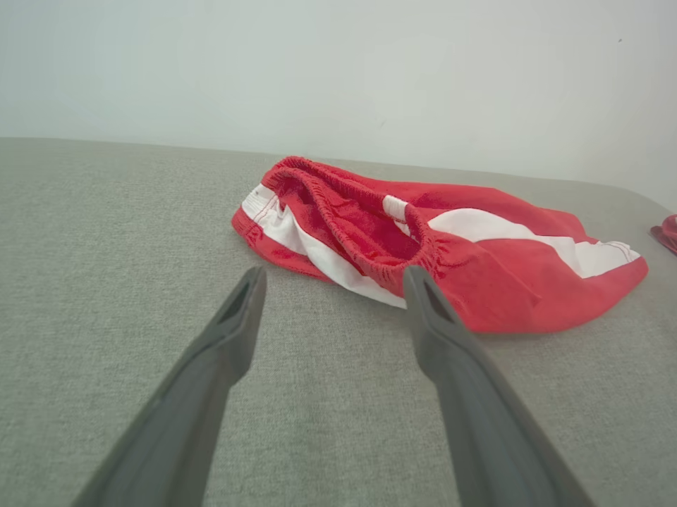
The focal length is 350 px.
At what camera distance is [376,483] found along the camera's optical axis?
0.158 meters

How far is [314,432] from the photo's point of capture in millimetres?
168

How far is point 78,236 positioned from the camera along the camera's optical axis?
23.6cm

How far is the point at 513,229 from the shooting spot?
0.246 m

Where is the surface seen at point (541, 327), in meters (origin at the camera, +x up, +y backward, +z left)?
(-0.047, -0.217, -0.130)

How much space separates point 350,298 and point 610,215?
42.3cm

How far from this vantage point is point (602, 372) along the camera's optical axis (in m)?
0.232

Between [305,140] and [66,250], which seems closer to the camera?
[66,250]

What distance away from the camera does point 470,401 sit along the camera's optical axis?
0.067 metres

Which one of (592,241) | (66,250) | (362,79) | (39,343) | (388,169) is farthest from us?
(362,79)

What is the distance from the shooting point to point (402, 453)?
16.9 cm

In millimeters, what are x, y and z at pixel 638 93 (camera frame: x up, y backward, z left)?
(304, -644, -567)

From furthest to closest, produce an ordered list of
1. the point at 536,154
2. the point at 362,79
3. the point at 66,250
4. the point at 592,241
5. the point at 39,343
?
the point at 536,154 > the point at 362,79 > the point at 592,241 > the point at 66,250 > the point at 39,343

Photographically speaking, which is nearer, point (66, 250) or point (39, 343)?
point (39, 343)

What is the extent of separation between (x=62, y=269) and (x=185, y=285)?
7.9 cm

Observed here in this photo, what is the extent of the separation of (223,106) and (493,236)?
0.453 meters

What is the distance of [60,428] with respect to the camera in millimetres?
147

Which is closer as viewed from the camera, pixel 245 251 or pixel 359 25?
pixel 245 251

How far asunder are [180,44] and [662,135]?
0.930 m

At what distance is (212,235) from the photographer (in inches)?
10.21

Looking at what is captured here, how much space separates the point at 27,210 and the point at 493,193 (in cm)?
36.5

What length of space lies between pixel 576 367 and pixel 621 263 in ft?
0.500

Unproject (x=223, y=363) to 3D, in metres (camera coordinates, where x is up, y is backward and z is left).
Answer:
(-0.025, -0.077, 0.026)
